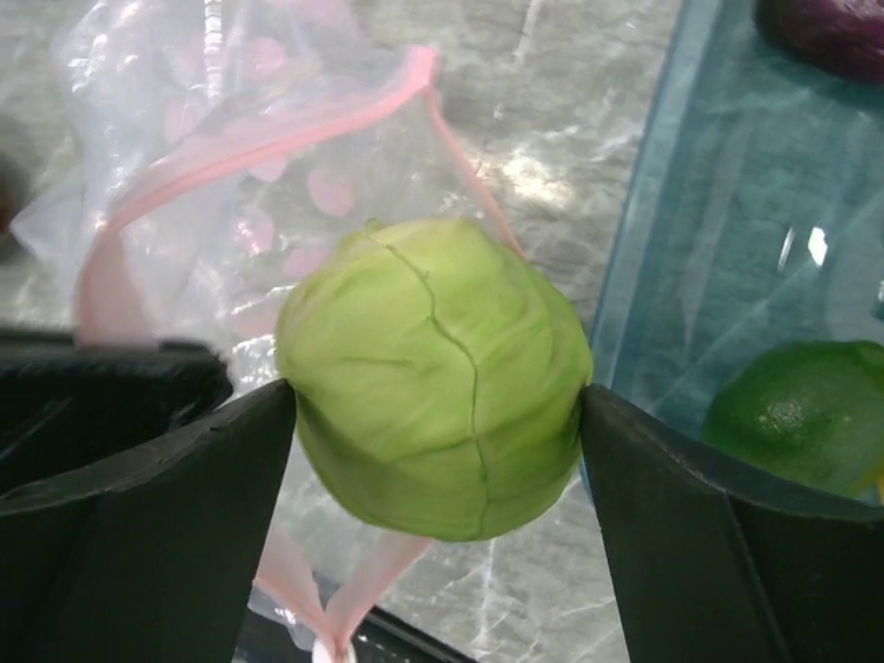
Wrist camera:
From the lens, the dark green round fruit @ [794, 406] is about 21.8 centimetres away.
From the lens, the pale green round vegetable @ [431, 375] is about 12.6 centimetres away.
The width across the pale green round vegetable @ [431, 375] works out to 8.0 centimetres.
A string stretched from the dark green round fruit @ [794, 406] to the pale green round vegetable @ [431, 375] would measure 17.2 centimetres.
